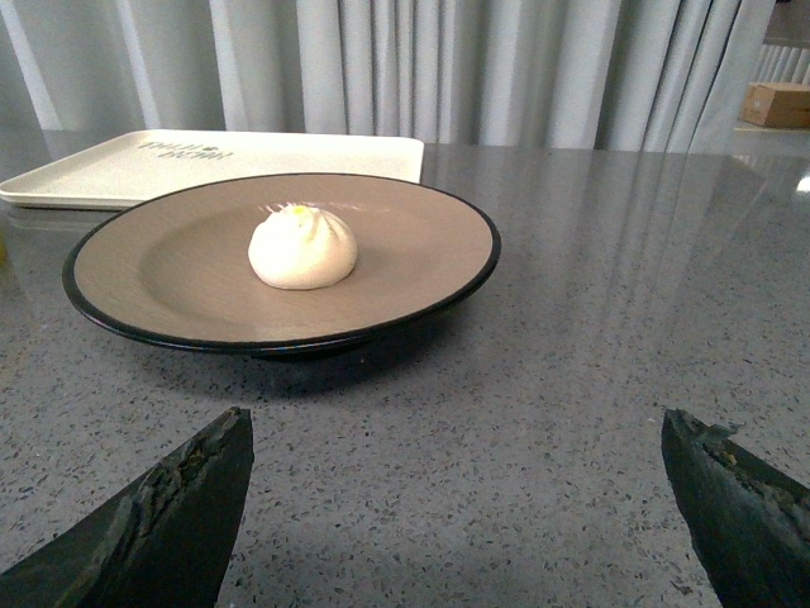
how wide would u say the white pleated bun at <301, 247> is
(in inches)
2.2 inches
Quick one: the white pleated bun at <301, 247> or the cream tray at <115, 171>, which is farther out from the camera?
the cream tray
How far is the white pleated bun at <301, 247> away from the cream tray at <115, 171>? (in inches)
16.3 inches
